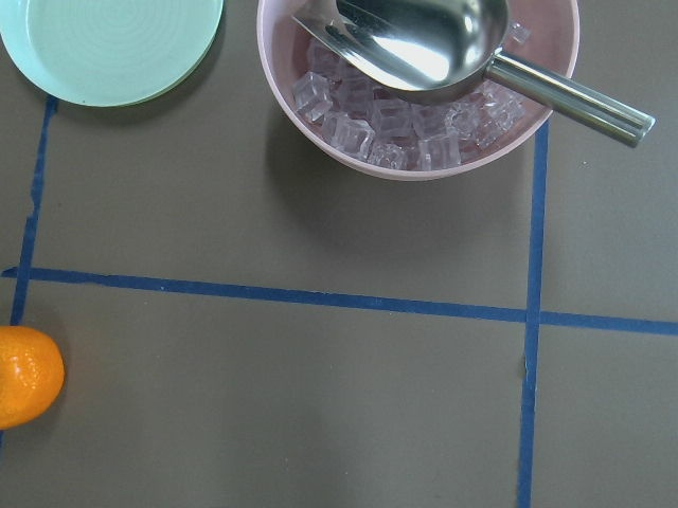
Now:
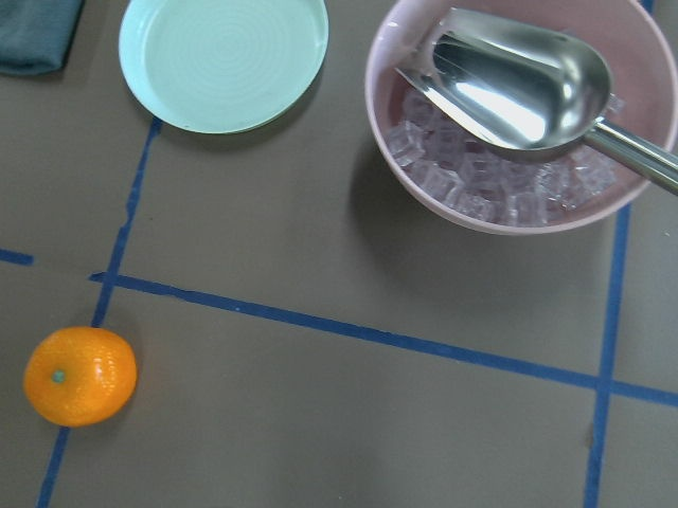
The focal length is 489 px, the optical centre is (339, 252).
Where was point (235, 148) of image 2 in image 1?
[140, 120]
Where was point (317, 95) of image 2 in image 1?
[220, 55]
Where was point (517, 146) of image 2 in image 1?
[421, 87]
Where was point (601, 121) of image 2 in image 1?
[500, 52]
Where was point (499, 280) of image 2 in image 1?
[424, 227]
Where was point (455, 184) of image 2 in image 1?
[366, 134]
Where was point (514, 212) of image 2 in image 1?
[428, 156]
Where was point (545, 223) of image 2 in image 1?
[458, 164]
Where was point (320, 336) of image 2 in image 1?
[251, 304]
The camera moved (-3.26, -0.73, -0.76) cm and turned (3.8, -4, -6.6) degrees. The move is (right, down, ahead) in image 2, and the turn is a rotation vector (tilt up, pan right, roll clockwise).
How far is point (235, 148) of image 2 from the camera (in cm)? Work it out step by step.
Match in image 1: (140, 120)
Lens distortion: small
With the camera's turn undone = (140, 120) rotated by (-3.8, 4, 6.6) degrees = (195, 138)
Shift in x = 195 - 235 = -40 px
Pixels from centre = 195 - 339 = -144 px
Depth = (focal length * move right - pixels from centre * move ahead) / shift = (489 * (-3.26) - (-144) * (-0.76)) / (-40) = (-1594.14 - 109.44) / (-40) = -1703.58 / (-40) = 42.6 cm
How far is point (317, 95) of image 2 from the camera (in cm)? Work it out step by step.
Match in image 1: (220, 55)
Lens distortion: small
With the camera's turn undone = (220, 55) rotated by (-3.8, 4, 6.6) degrees = (279, 84)
Shift in x = 279 - 317 = -38 px
Pixels from centre = 279 - 339 = -60 px
Depth = (focal length * move right - pixels from centre * move ahead) / shift = (489 * (-3.26) - (-60) * (-0.76)) / (-38) = (-1594.14 - 45.6) / (-38) = -1639.74 / (-38) = 43.2 cm
